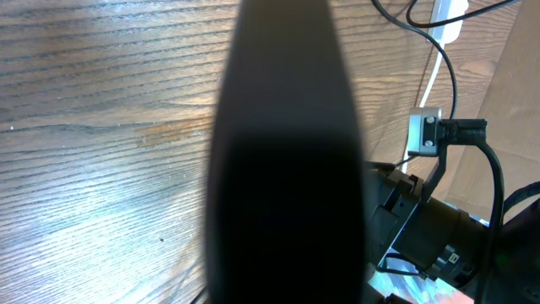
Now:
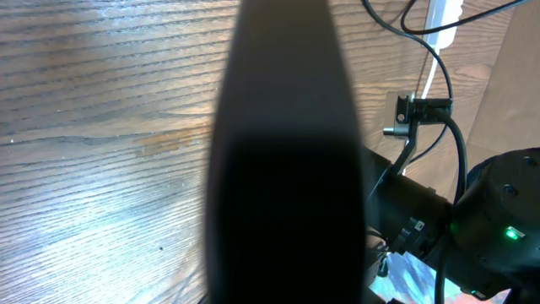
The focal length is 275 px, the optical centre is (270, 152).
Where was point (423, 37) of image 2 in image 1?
[429, 31]
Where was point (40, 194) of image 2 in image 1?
[41, 183]
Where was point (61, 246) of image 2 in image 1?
[61, 235]
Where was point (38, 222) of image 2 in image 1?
[38, 211]
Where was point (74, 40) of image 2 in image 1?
[75, 25]
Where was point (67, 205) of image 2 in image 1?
[68, 194]
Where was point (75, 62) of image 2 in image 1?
[76, 49]
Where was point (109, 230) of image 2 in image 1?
[110, 220]
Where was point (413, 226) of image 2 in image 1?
moved
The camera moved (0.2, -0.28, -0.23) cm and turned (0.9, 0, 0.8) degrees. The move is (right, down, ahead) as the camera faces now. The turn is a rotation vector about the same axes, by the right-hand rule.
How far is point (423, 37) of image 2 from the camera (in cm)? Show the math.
Match in image 1: (429, 31)
Lens distortion: small
Corrected for the turn = (429, 31) rotated by (-0.9, 0, -0.8) degrees = (426, 34)
Disparity in x = 426 - 423 = 3 px, too small to triangulate
Depth by eye ≈ 40.4 cm
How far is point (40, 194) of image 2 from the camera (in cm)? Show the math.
Match in image 1: (41, 183)
Lens distortion: small
Corrected for the turn = (41, 183) rotated by (-0.9, 0, -0.8) degrees = (41, 191)
Disparity in y = 191 - 194 = -3 px, too small to triangulate
Depth by eye ≈ 17.6 cm
